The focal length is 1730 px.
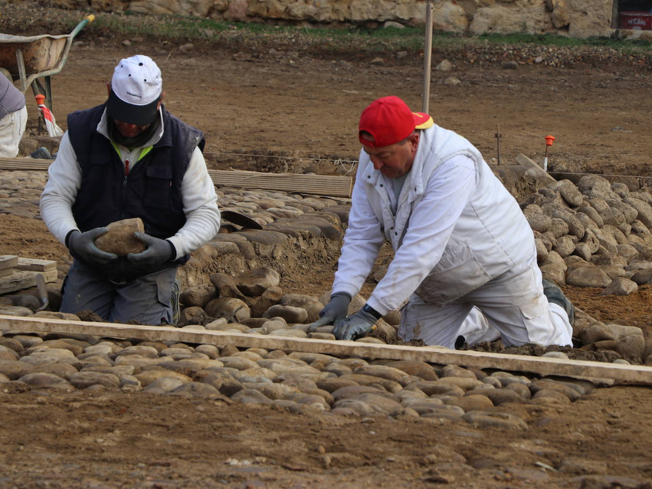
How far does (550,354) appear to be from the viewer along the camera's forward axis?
24.0 feet

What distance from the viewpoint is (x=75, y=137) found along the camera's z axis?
28.3ft

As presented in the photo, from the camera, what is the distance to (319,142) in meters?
21.6

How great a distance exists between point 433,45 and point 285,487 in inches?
1067

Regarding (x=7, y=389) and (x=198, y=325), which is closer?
(x=7, y=389)

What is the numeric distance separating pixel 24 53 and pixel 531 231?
12.5m

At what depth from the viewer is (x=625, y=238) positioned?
15483 mm

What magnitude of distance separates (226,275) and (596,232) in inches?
212

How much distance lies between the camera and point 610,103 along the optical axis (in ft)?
86.7

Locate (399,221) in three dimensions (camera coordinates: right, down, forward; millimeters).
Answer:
(339, -107, 7959)

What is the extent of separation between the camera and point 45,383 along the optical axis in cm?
637

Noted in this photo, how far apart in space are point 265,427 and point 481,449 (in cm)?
75

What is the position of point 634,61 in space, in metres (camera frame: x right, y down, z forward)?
(5.33, -3.16, 29.90)

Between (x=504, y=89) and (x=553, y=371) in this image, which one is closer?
(x=553, y=371)

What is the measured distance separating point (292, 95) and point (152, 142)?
63.8 feet

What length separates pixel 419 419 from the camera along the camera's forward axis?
583 cm

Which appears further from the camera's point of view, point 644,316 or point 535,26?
point 535,26

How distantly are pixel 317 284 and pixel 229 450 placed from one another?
21.8 feet

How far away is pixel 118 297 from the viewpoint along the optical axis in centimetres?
937

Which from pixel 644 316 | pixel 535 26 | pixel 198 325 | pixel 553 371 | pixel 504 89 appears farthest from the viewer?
pixel 535 26

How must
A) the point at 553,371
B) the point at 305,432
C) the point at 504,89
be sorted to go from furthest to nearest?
1. the point at 504,89
2. the point at 553,371
3. the point at 305,432

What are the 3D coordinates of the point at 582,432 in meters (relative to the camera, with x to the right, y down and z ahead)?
(0.83, 0.61, 5.63)

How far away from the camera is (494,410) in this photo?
606 centimetres
